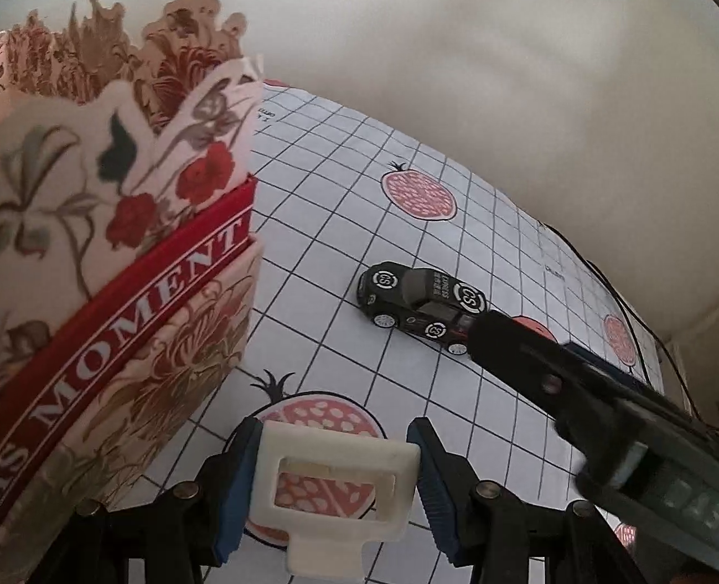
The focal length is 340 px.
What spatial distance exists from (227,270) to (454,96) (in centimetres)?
32.8

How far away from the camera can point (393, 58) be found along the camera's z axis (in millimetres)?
282

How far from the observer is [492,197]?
32.0 cm

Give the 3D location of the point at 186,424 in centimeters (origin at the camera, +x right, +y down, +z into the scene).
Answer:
(-7.0, 5.2, 11.7)

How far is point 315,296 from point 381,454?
102 millimetres

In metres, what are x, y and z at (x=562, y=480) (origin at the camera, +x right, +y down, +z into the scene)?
(0.136, 0.115, 0.166)

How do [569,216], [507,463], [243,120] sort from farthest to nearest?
[569,216], [507,463], [243,120]

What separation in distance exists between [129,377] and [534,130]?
1.312ft

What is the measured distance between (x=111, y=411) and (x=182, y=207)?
0.155 ft

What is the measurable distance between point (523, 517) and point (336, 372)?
0.376 feet

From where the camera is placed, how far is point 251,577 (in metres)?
0.090

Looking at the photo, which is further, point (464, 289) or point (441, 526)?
point (464, 289)

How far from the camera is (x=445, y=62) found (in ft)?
0.908

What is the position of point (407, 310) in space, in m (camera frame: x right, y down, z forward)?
(0.024, 0.009, 0.170)

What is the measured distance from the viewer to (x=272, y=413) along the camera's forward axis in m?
0.134

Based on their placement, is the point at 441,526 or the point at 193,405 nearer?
the point at 441,526

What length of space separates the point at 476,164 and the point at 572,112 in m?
0.135

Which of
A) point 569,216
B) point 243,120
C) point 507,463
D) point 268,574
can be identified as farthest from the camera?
point 569,216

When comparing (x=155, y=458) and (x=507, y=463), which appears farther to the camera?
(x=507, y=463)

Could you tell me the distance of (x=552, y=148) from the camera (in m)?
0.316

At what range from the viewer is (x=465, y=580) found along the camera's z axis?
114 millimetres

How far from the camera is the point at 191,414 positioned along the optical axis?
0.387ft

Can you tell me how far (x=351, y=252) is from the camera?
0.206m
